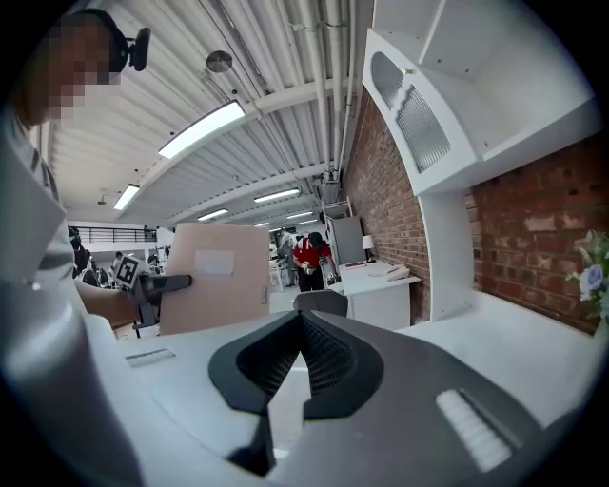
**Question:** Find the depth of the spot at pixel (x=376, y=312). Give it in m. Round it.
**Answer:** About 1.00 metres

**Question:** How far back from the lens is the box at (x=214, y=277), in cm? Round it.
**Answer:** About 26 centimetres

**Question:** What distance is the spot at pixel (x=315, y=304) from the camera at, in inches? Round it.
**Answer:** About 41 inches

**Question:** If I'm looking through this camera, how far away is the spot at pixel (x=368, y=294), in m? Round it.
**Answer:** About 1.01 metres

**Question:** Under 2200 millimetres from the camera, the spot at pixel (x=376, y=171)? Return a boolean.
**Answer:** True

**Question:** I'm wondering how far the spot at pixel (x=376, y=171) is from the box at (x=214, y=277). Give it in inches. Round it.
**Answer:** About 70 inches

